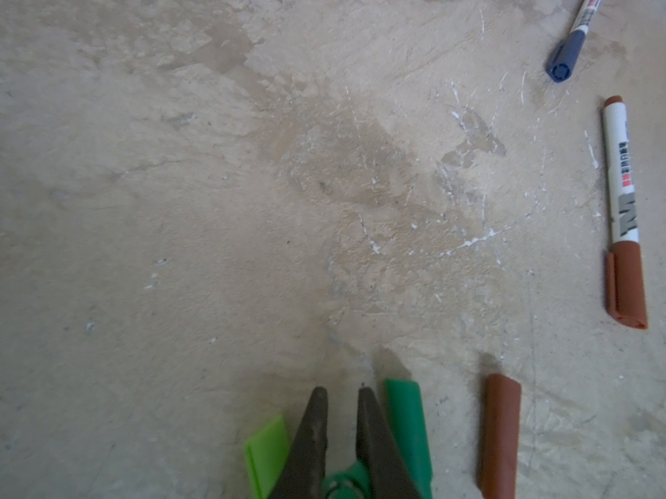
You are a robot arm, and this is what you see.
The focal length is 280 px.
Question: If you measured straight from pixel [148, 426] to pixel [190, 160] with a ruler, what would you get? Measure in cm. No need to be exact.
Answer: Estimated: 9 cm.

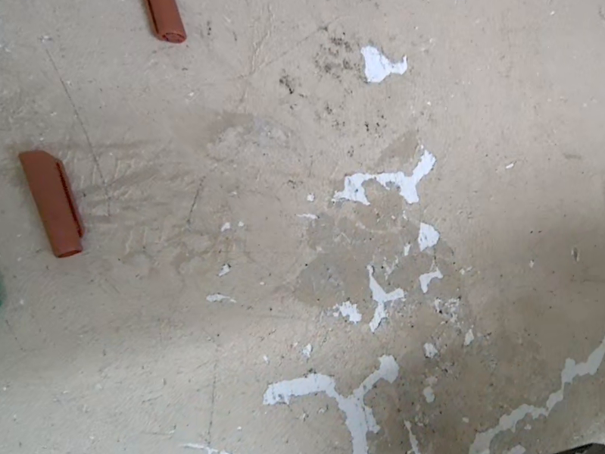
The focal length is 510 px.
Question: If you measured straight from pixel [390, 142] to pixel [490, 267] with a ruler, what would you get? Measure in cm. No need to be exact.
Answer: Estimated: 9 cm.

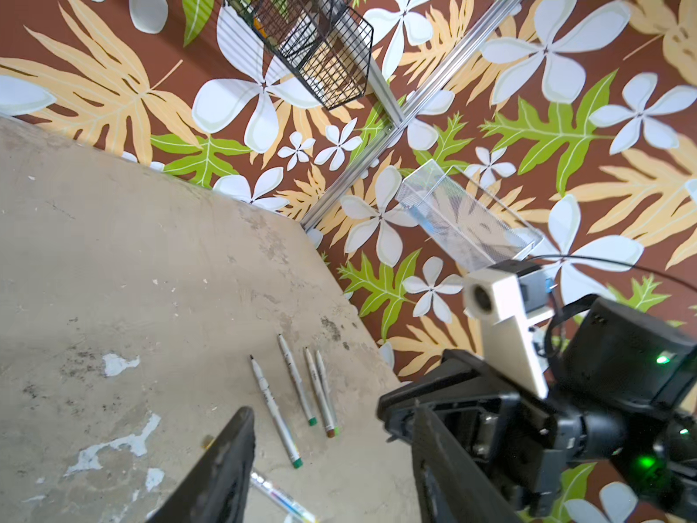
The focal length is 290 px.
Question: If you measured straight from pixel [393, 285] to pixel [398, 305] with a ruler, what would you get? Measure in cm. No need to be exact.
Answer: Estimated: 5 cm.

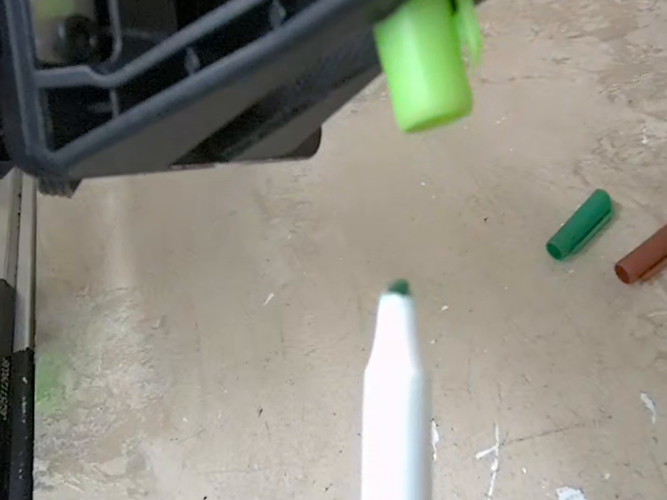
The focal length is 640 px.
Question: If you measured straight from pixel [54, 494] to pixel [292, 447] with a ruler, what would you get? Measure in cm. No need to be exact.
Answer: Estimated: 13 cm.

